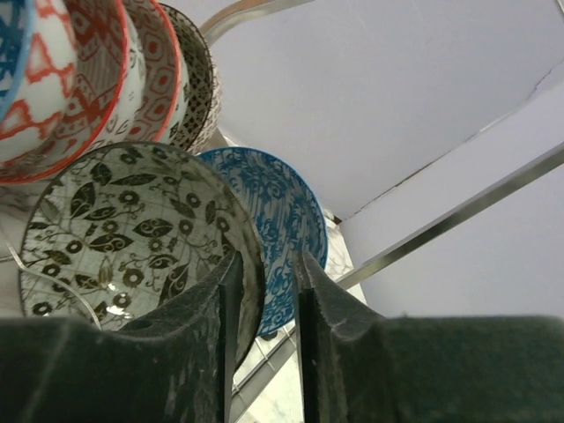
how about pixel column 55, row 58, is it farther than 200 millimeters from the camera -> No
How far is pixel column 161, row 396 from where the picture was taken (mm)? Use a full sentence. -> Pixel column 161, row 396 sits 57 millimeters from the camera.
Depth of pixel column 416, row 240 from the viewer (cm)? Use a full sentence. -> Pixel column 416, row 240 lies at roughly 26.5 centimeters from the camera.
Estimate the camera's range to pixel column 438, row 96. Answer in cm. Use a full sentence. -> The z-distance from the camera to pixel column 438, row 96 is 54.0 centimeters.
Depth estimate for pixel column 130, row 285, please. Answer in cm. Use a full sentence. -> The distance between the lens and pixel column 130, row 285 is 18.9 centimeters.
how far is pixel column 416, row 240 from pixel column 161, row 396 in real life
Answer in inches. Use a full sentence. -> The distance separating pixel column 161, row 396 and pixel column 416, row 240 is roughly 9.5 inches.
